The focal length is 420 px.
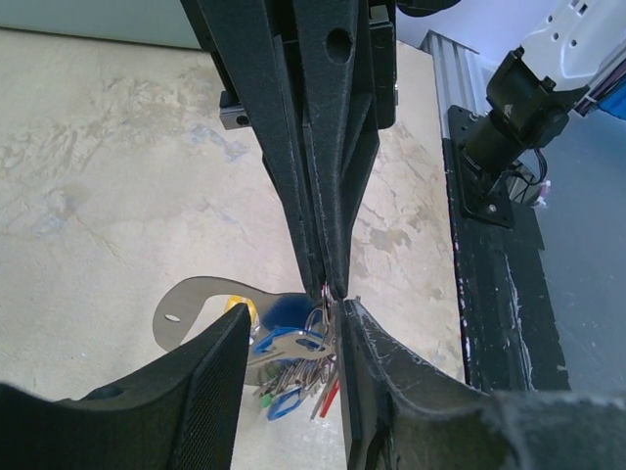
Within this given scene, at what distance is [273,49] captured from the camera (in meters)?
0.122

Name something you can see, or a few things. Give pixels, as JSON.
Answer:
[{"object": "keys", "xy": [300, 361]}, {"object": "keyring", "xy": [182, 306]}]

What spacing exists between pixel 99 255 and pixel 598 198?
2.115 ft

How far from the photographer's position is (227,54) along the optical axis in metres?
0.124

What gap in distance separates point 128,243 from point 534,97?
0.409 m

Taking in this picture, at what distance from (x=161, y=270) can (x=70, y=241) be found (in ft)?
0.222

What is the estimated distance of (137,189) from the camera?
35.3 centimetres

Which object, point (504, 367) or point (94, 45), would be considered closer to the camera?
point (504, 367)

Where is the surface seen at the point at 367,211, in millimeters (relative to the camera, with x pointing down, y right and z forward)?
(-24, 56, 434)

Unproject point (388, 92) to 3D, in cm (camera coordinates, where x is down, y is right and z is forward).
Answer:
(-5.7, 3.0, 16.8)

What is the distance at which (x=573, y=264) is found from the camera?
0.494 meters

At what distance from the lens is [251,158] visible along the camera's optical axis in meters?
0.417

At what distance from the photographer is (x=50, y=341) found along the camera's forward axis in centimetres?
27.0

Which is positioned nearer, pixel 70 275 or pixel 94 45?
pixel 70 275

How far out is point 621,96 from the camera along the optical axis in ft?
2.500

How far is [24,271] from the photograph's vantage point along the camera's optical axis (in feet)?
0.944

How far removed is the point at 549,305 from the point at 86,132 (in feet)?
1.592

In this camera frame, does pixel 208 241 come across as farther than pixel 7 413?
Yes
